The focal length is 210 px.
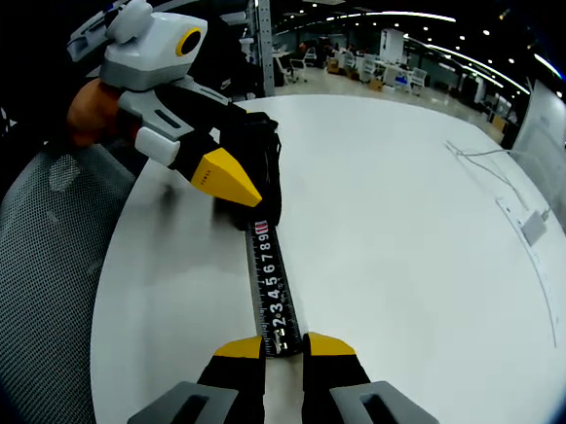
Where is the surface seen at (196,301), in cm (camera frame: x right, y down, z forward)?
(-6.5, 6.5, 13.3)

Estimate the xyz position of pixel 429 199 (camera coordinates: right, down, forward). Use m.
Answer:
(0.160, -0.018, 0.186)

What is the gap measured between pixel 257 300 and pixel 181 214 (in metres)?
0.13

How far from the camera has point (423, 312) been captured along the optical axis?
0.11 m

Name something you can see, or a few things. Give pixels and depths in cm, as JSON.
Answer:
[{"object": "blade", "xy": [268, 288], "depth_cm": 12.0}]

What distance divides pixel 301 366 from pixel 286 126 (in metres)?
0.32

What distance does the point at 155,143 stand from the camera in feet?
0.36

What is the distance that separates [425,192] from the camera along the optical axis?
19.4cm

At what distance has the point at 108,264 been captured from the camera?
0.515 feet

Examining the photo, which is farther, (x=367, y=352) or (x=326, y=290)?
(x=326, y=290)

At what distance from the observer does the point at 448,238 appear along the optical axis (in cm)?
15.2

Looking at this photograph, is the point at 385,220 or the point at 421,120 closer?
the point at 385,220

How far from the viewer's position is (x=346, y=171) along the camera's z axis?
0.22 meters

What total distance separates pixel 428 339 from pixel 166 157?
0.722ft

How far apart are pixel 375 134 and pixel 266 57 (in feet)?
2.87

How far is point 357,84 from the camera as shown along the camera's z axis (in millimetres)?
3463

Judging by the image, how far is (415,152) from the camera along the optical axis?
0.826 ft

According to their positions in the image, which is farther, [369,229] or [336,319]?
[369,229]
